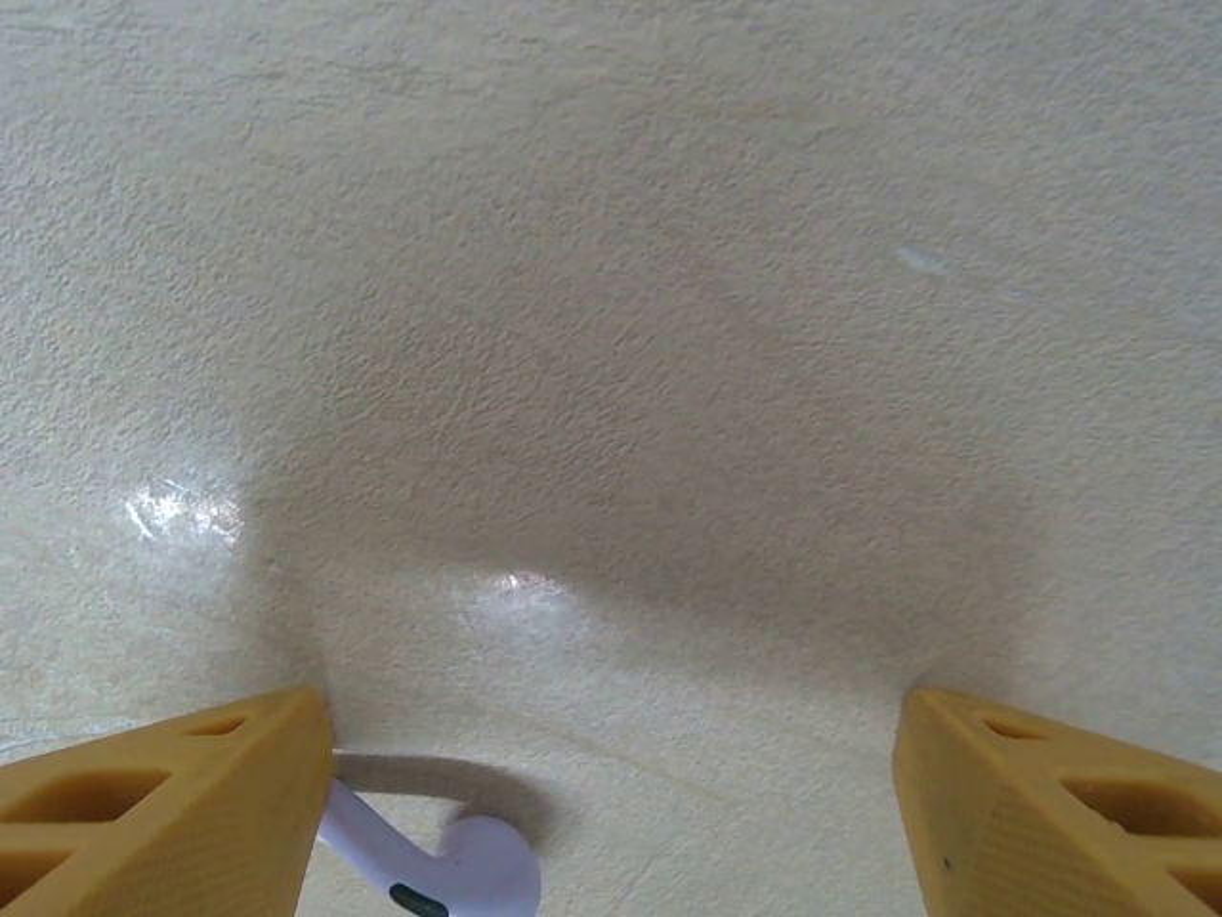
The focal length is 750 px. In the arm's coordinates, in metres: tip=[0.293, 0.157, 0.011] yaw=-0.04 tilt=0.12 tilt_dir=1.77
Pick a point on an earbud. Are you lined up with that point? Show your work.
Earbud: at (482, 874)
Where the gripper would land: (612, 720)
Error right in the image ≈ -0.015 m
Error up in the image ≈ -0.018 m
Image right, in the arm's axes = (cos(yaw), sin(yaw)) = (cos(-0.04), sin(-0.04)) = (0.999, -0.040)
Image up, in the arm's axes = (-sin(yaw), cos(yaw)) = (0.040, 0.999)
Move = error right * image right + error up * image up = -0.015 * (0.999, -0.040) + (-0.018) * (0.040, 0.999) = (-0.016, -0.017) m
New position = tip + move = (0.293, 0.157) + (-0.016, -0.017) = (0.277, 0.140) m
Length of the move = sqrt((-0.016)^2 + (-0.017)^2) = 0.023 m
Lined up (within 0.02 m)? 0.023 >= 0.02, so no
